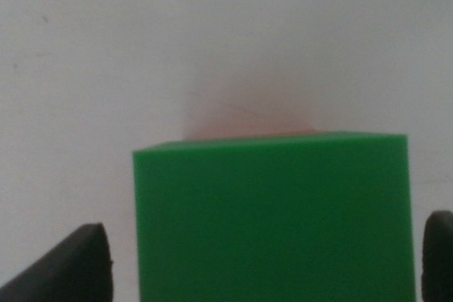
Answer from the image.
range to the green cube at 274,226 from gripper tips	2.0 centimeters
